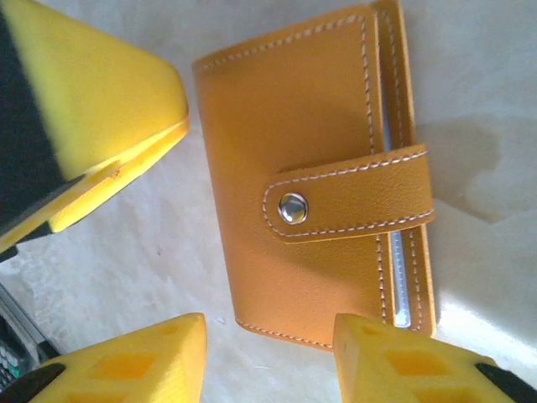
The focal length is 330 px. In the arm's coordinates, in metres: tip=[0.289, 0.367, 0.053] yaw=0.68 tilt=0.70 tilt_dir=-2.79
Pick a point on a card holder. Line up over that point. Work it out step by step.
Card holder: at (323, 199)
Where the gripper would land: (312, 297)
Offset right in the image ≈ 0.006 m
Offset up in the image ≈ 0.036 m
Image right, in the arm's axes = (cos(yaw), sin(yaw)) = (cos(0.68), sin(0.68)) = (0.778, 0.629)
Image up, in the arm's axes = (-sin(yaw), cos(yaw)) = (-0.629, 0.778)
Move = offset right * image right + offset up * image up = 0.006 * (0.778, 0.629) + 0.036 * (-0.629, 0.778) = (-0.018, 0.032) m
New position = tip + move = (0.289, 0.367) + (-0.018, 0.032) = (0.271, 0.399) m
Distance to move = sqrt((-0.018)^2 + 0.032^2) = 0.037 m
Lined up before moving (within 0.02 m)? 0.037 >= 0.02, so no
